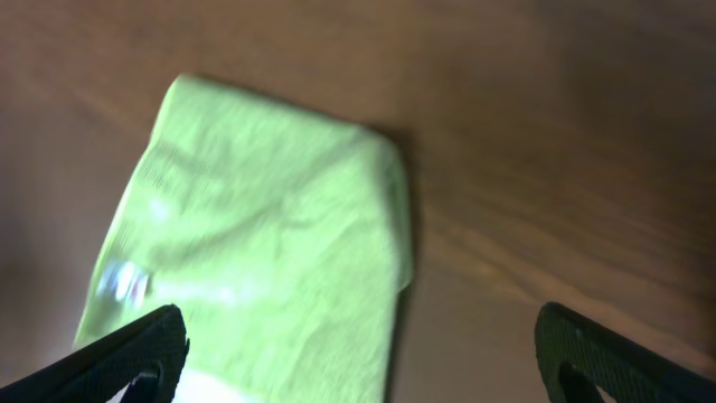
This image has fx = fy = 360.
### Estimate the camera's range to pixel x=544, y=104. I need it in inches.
I'd estimate 10.2in.

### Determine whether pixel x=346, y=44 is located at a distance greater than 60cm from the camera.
no

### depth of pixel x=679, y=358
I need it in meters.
Its depth is about 0.249m.

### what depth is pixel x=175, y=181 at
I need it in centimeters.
Close to 26.4cm.

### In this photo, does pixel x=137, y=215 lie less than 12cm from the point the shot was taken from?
no

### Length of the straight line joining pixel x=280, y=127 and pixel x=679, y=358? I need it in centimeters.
Somewhere around 32.3cm.

